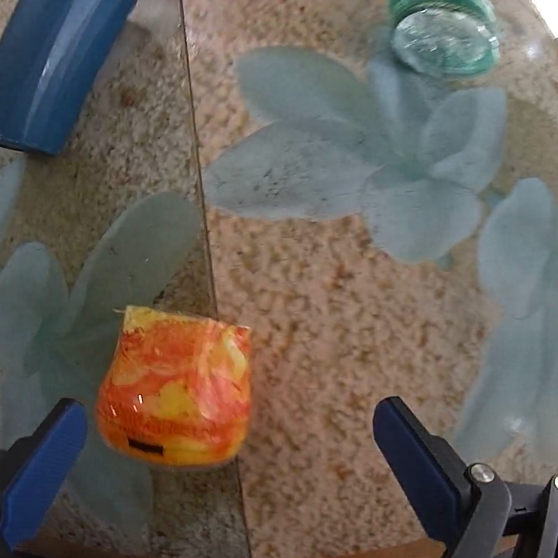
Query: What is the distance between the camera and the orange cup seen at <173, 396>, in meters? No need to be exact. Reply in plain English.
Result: Looking through the camera, the orange cup seen at <173, 396> is about 0.12 m away.
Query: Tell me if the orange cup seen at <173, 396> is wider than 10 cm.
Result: No.
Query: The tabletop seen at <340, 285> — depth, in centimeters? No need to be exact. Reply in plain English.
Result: From the viewpoint of this photo, the tabletop seen at <340, 285> is 17 cm away.
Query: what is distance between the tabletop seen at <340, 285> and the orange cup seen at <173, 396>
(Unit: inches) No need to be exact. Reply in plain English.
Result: Measured point to point, the tabletop seen at <340, 285> and the orange cup seen at <173, 396> are 4 in apart.
